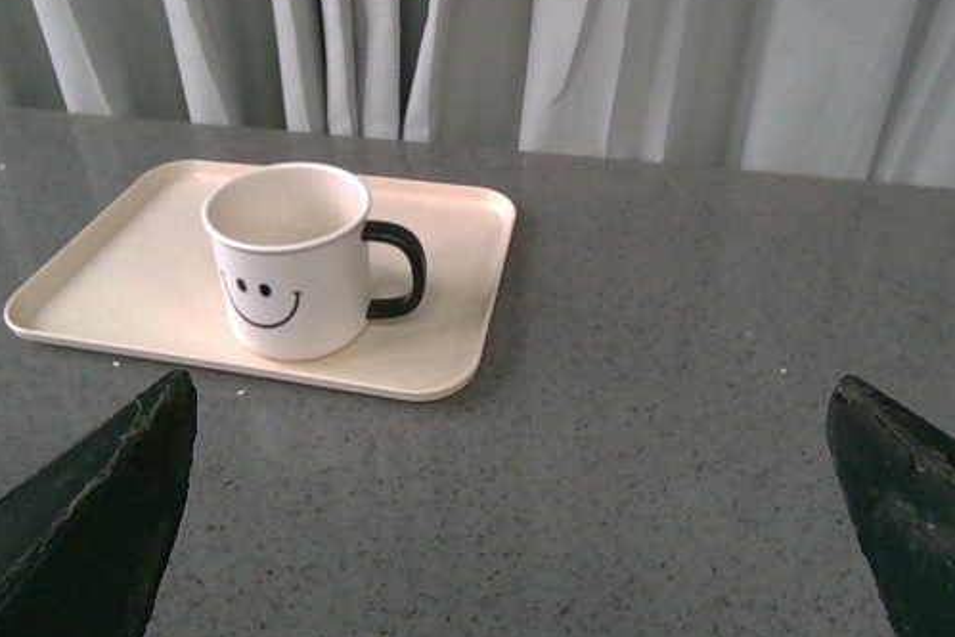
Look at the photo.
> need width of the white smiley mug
Approx. 11.0 centimeters.
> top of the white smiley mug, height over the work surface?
Approx. 9.1 centimeters.
